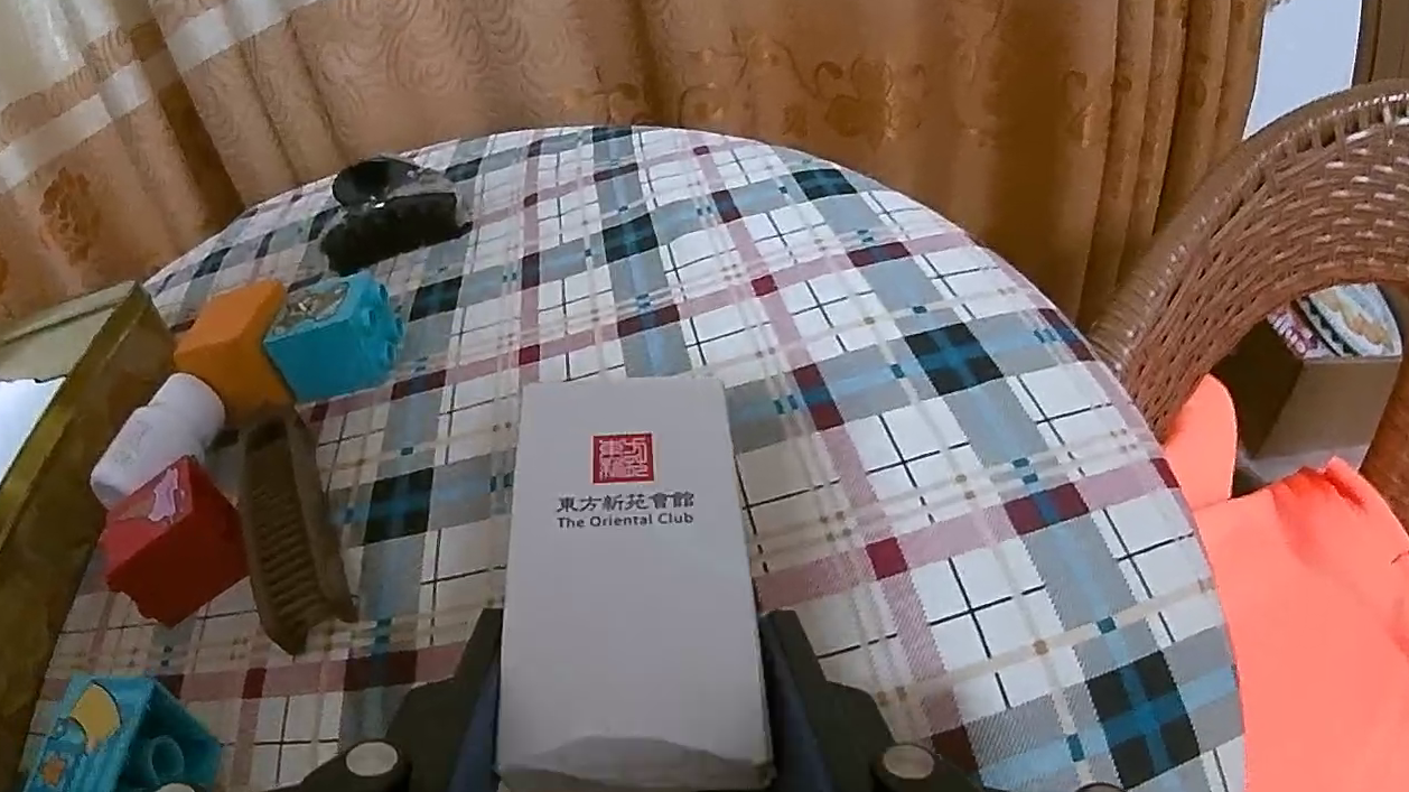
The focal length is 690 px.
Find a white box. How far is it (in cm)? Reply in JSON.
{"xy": [628, 616], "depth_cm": 10.5}
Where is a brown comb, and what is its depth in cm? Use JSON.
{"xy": [292, 550], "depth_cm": 17.3}
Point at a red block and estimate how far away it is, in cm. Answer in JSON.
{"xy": [175, 550], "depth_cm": 16.8}
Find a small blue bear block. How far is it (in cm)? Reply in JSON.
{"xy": [336, 333], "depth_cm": 21.9}
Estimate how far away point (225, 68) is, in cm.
36.0
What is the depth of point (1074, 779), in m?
0.098
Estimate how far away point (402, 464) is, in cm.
20.5
